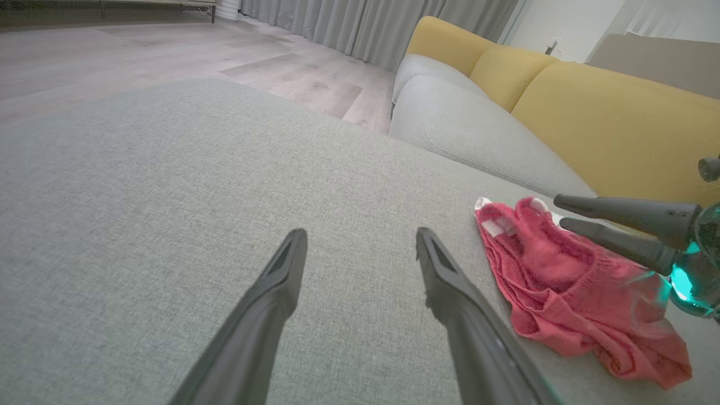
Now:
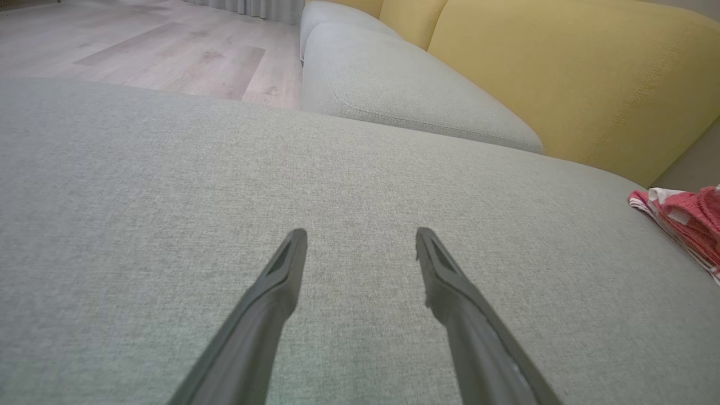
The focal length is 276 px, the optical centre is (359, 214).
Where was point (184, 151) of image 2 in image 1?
[344, 150]
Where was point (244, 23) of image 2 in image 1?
[349, 63]
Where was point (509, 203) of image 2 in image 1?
hidden
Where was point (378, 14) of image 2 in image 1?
[469, 74]
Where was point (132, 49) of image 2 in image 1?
[261, 70]
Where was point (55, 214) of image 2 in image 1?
[287, 165]
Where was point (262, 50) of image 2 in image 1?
[360, 88]
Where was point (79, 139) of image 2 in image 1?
[286, 129]
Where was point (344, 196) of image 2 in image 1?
[439, 199]
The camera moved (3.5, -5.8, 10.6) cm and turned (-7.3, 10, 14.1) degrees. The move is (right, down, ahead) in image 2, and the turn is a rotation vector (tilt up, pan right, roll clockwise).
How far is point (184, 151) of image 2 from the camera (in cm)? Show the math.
Match in image 1: (344, 150)
Lens distortion: small
Corrected for the turn = (344, 150) rotated by (7.3, -10, -14.1) degrees = (273, 121)
Shift in x = 273 - 184 = 89 px
Pixels from centre = 273 - 359 = -86 px
Depth = (focal length * move right - pixels from centre * move ahead) / shift = (276 * 3.5 - (-86) * 10.6) / 89 = (966 - (-911.6)) / 89 = 1877.6 / 89 = 21.1 cm
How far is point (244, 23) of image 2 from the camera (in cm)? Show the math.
Match in image 1: (349, 63)
Lens distortion: small
Corrected for the turn = (349, 63) rotated by (7.3, -10, -14.1) degrees = (251, 22)
Shift in x = 251 - 244 = 7 px, too small to triangulate
Depth by eye ~ 245.6 cm
